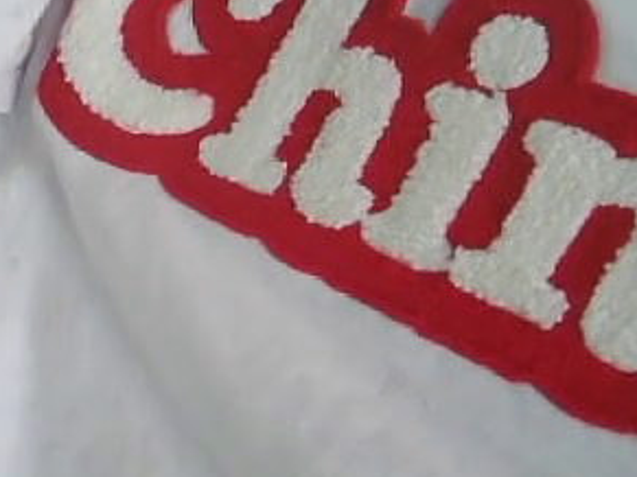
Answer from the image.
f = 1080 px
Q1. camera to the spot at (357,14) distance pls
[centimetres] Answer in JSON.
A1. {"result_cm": 28.1}

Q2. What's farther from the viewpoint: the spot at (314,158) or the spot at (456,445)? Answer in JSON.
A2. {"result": "spot at (314,158)"}

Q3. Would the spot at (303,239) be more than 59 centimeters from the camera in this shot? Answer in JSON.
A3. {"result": false}

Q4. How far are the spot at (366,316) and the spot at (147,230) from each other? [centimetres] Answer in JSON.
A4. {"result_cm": 6.6}

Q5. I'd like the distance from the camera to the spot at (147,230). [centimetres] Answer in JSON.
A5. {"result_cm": 28.2}

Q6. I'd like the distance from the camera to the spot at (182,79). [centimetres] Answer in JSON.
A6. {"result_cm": 29.2}

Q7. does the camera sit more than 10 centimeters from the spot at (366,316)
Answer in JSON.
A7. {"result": true}

